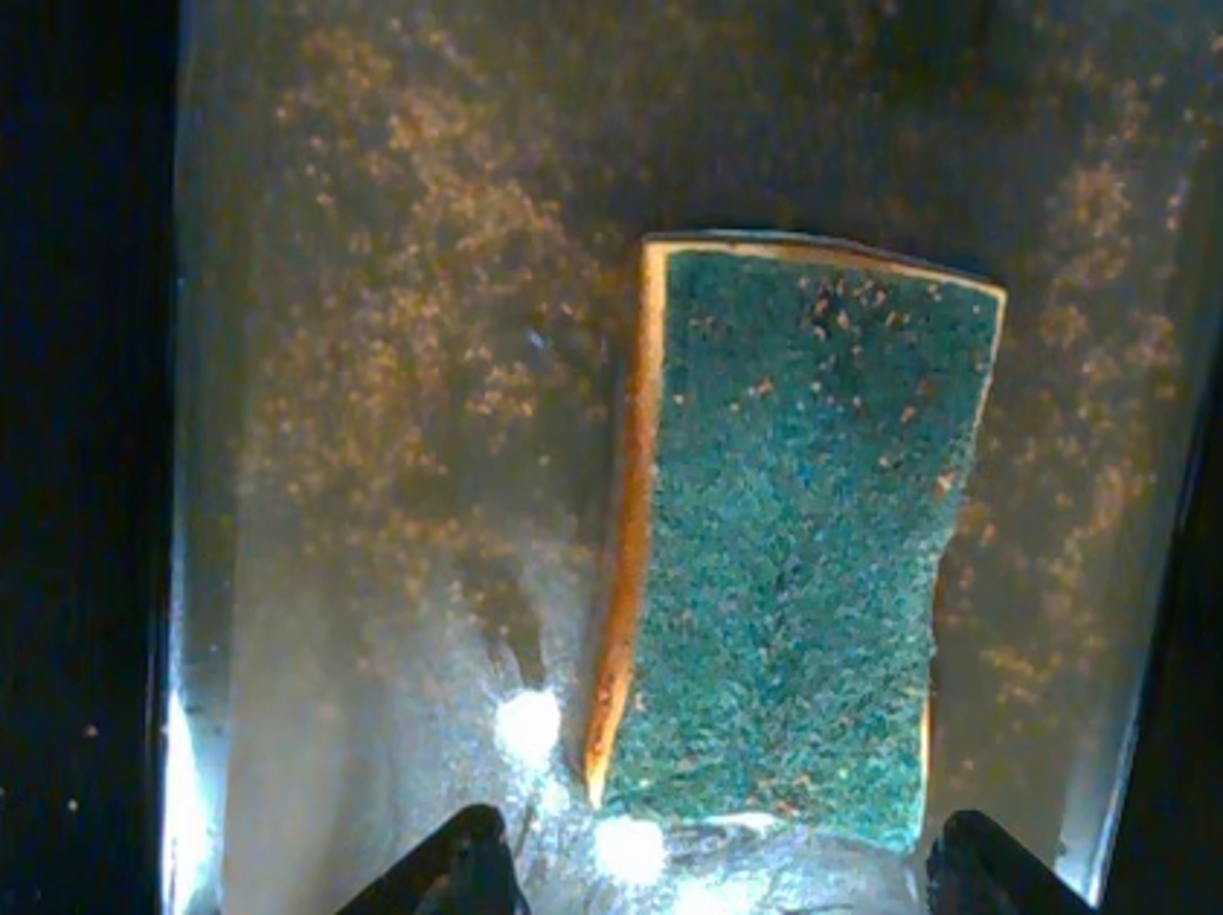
[INFO] longest side of the sponge: 8.5 cm
[INFO] estimated width of the sponge: 4.7 cm
[INFO] camera depth of the sponge: 13.3 cm
